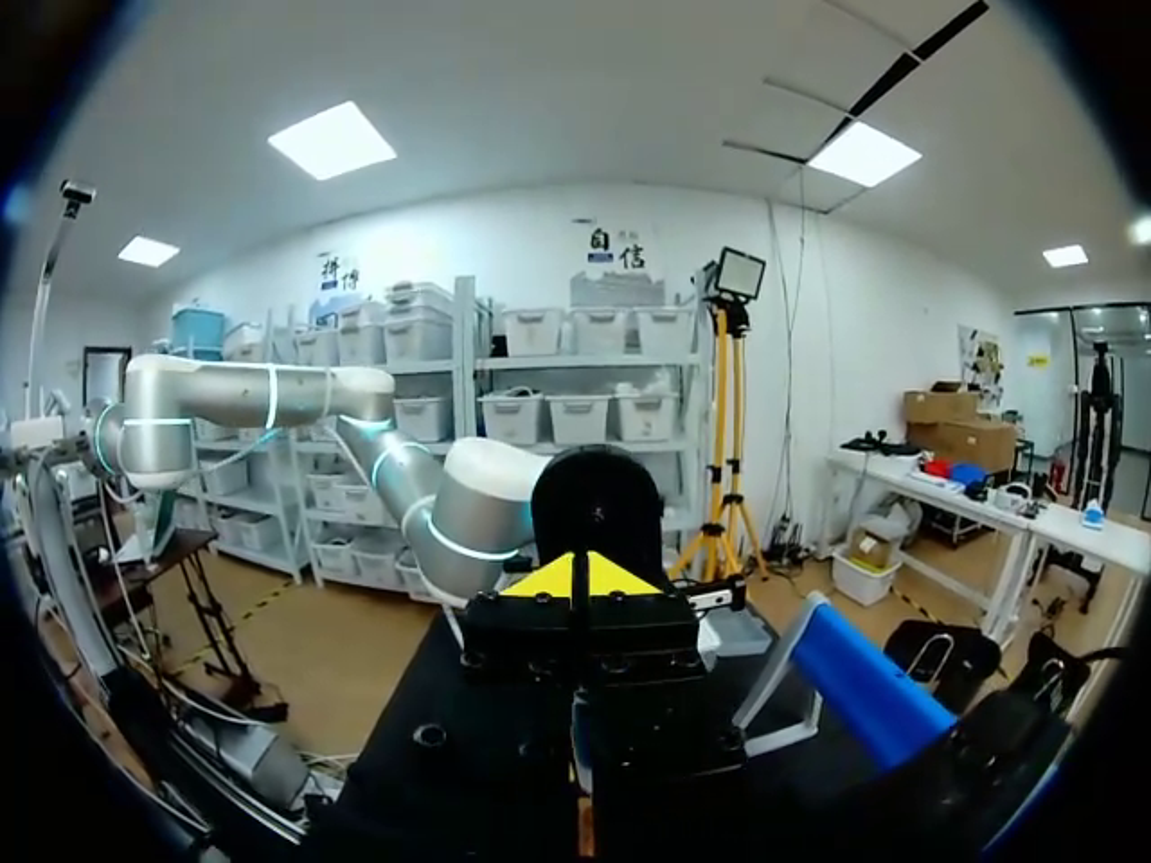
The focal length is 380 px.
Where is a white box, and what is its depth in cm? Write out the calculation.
Pixel: (578, 414)
Endpoints: (553, 420), (606, 420)
Apparent size = 606 - 553 = 53 px
True size ≈ 24.6 cm
Depth = focal length × true size / apparent size = 380 × 24.6 / 53 = 176.4 cm
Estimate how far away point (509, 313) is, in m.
1.73
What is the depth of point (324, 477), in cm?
181.3
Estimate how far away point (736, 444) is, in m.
1.97
